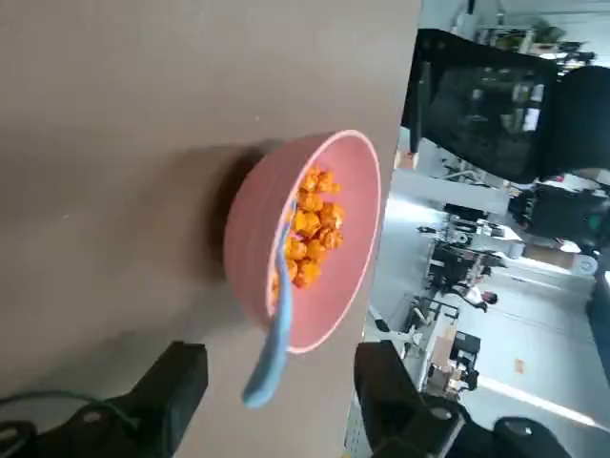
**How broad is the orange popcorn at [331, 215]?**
0.7 inches.

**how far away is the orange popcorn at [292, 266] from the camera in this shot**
10.1 inches.

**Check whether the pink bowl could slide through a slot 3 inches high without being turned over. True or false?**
True.

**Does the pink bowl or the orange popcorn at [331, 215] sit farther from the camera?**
The orange popcorn.

